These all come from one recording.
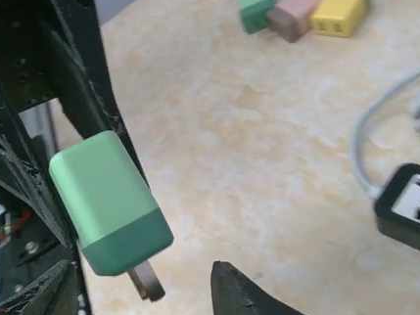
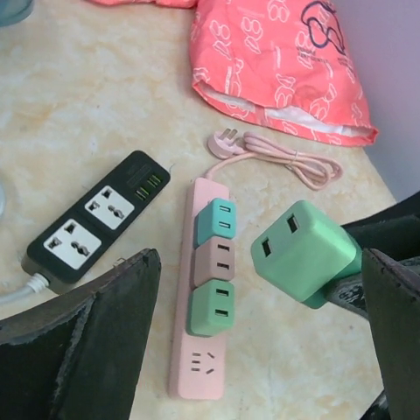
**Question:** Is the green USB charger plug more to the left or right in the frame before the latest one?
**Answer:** Left.

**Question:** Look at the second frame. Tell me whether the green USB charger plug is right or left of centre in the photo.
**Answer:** Right.

